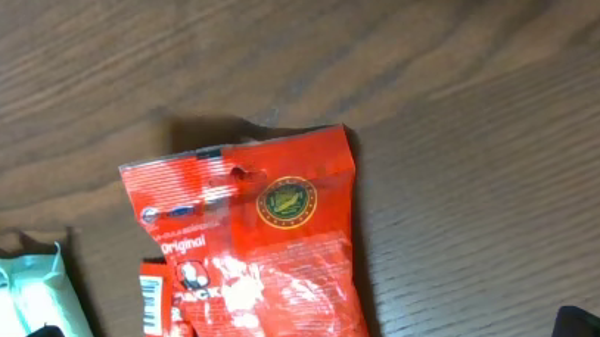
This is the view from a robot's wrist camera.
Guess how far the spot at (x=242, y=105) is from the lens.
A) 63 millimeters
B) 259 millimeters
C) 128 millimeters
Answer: B) 259 millimeters
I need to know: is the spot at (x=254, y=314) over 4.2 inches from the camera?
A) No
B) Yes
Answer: B) Yes
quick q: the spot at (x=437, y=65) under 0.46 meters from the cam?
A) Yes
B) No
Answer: A) Yes
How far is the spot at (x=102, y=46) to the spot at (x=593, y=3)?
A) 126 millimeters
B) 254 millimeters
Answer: B) 254 millimeters
